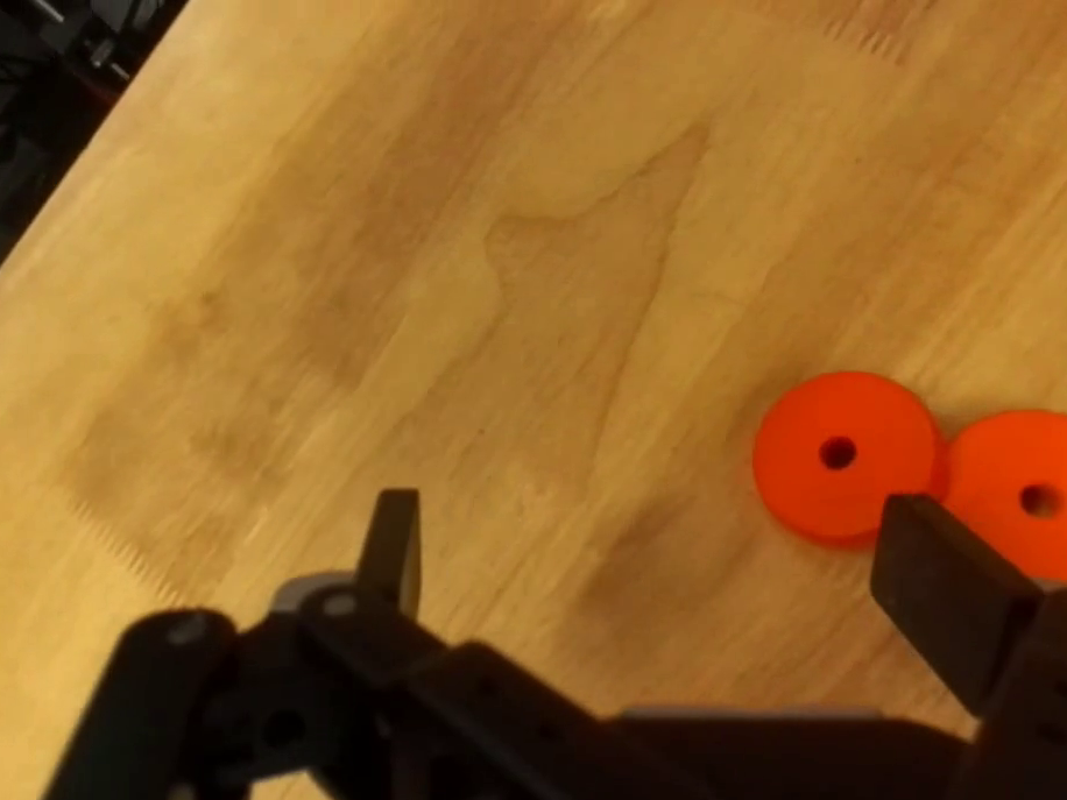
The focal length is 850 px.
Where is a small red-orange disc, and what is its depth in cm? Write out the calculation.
Location: (848, 446)
Edges: (770, 511), (920, 401)
Apparent size = √((920 - 770)² + (511 - 401)²) = 186 px
Actual size ≈ 3.7 cm
Depth = focal length × actual size / apparent size = 850 × 3.7 / 186 = 16.9 cm
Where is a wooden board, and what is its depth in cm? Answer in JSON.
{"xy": [454, 246], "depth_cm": 23.4}
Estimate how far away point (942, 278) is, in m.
0.190
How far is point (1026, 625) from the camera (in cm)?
11.9
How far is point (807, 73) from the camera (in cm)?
21.3
